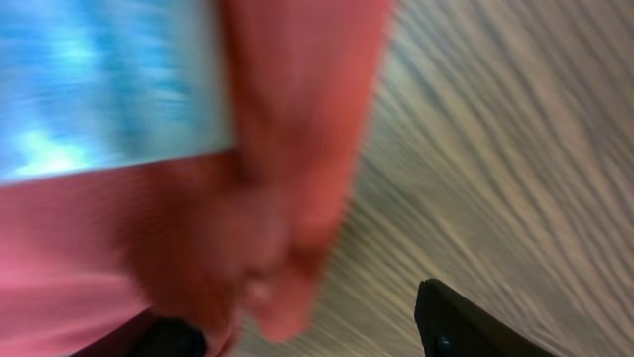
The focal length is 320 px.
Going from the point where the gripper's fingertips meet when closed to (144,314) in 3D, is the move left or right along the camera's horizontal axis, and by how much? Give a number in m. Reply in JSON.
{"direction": "left", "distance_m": 0.036}

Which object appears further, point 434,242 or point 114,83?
point 434,242

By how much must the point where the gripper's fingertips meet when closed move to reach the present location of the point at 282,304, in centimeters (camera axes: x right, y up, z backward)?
(-1.3, -1.7, -3.6)

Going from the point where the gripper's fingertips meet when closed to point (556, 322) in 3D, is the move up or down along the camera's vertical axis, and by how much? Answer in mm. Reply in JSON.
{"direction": "down", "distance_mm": 42}

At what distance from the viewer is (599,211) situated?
150mm

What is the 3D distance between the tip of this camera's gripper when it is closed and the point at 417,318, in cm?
3.2

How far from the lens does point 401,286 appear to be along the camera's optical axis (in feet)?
0.463

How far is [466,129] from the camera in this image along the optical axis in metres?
0.125

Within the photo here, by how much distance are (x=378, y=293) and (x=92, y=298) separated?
0.367ft

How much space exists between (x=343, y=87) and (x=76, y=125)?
3.39 inches

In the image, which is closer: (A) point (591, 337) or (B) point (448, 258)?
(B) point (448, 258)

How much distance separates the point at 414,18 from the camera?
0.357ft

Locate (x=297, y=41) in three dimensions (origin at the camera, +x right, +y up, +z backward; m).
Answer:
(-0.005, 0.044, -0.104)

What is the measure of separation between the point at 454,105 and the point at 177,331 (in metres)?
0.115

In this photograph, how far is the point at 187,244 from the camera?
11.7cm

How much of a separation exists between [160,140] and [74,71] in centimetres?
3.0

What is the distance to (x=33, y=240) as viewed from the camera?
0.348 feet

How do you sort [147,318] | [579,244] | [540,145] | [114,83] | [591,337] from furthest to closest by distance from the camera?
[591,337], [579,244], [540,145], [114,83], [147,318]

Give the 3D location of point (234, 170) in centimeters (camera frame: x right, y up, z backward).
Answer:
(-2.8, 0.2, -11.3)

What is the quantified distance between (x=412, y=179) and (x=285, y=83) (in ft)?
0.201

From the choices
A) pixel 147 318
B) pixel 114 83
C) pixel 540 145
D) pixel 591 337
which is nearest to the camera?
pixel 147 318

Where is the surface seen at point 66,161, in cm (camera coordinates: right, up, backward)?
(-7.9, 0.5, -10.2)

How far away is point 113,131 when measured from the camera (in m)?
0.102

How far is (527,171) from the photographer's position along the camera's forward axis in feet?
0.445

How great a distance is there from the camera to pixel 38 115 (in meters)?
0.096

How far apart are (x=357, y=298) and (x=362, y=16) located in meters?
0.111

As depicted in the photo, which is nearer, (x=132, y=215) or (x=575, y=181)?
(x=132, y=215)
